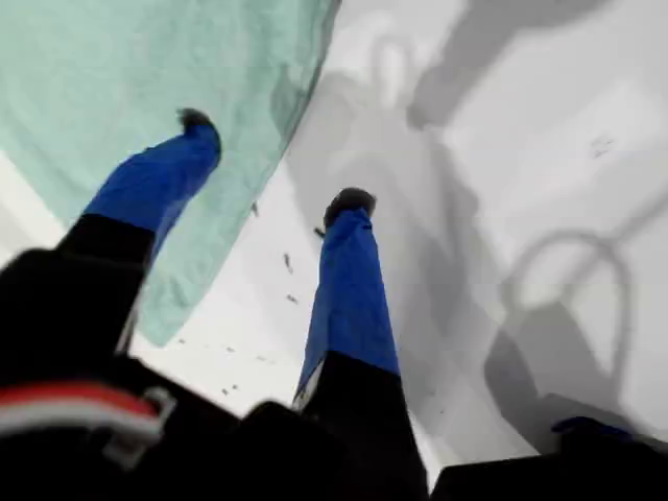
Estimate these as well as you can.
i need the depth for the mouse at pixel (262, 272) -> no mouse visible
Distance of pixel (628, 266) from the lens? -> 0.191 meters
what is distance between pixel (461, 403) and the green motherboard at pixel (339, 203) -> green motherboard not visible
From where the camera stands, is pixel (39, 101) or pixel (498, 387) closer? -> pixel (498, 387)
Can you see the cloth? Write 1 for yes and 0 for no. -> 1
